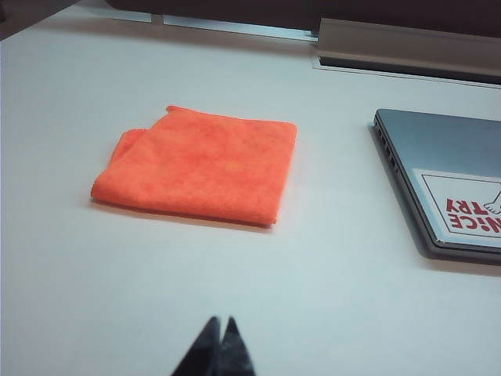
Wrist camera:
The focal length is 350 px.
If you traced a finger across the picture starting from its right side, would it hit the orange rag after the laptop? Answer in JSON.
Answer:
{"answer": "yes"}
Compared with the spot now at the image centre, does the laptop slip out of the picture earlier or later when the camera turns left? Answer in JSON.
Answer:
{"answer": "earlier"}
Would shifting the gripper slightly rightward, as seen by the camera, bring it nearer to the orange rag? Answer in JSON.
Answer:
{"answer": "no"}
